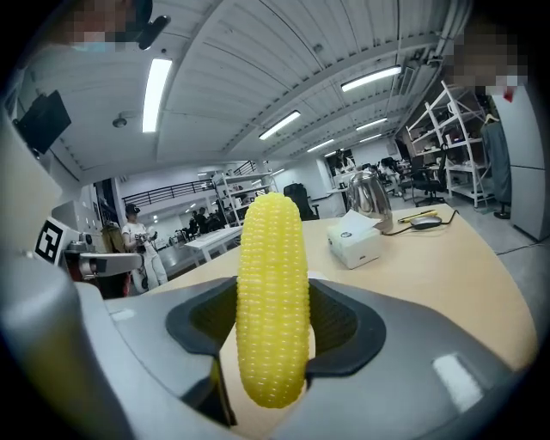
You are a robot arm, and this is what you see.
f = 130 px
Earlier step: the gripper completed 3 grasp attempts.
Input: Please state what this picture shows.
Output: The picture shows a robotic gripper holding a yellow corn cob in front of a light wooden table in a large indoor workspace.
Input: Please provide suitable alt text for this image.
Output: A gripper holds a yellow corn cob near a table in a workshop.
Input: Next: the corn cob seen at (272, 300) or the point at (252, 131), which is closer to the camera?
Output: It looks like the corn cob seen at (272, 300) is nearer.
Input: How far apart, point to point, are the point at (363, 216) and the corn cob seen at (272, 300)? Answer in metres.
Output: They're about 0.34m apart.
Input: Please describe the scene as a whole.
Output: A wide-angle view shows a gripper grasping a yellow corn cob, with a light wooden table behind it holding a tissue box and a shiny metal kettle. The surrounding room is a large workspace with shelving, chairs, and bright strip lights on the ceiling. Several people are also present in the room.
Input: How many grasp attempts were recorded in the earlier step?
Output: 3 grasp attempts.
